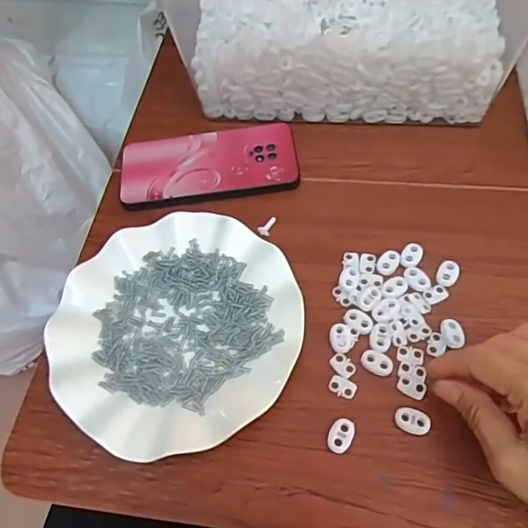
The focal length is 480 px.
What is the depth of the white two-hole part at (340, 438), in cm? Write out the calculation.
Edges: (340, 418), (340, 454)
Actual span ≈ 2.4 cm
Span in the image = 454 - 418 = 36 px
Depth = focal length · actual span / span in the image = 480 · 2.4 / 36 = 32.0 cm
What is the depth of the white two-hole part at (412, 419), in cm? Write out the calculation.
Edges: (394, 415), (430, 428)
Actual span ≈ 2.6 cm
Span in the image = √((430 - 394)² + (428 - 415)²) = 38 px
Depth = focal length · actual span / span in the image = 480 · 2.6 / 38 = 32.8 cm
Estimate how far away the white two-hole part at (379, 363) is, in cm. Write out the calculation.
Edges: (361, 358), (393, 368)
Actual span ≈ 2.4 cm
Span in the image = √((393 - 361)² + (368 - 358)²) = 34 px
Depth = focal length · actual span / span in the image = 480 · 2.4 / 34 = 33.9 cm
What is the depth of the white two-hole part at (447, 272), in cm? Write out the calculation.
Edges: (448, 260), (448, 287)
Actual span ≈ 2.1 cm
Span in the image = 287 - 260 = 27 px
Depth = focal length · actual span / span in the image = 480 · 2.1 / 27 = 37.3 cm
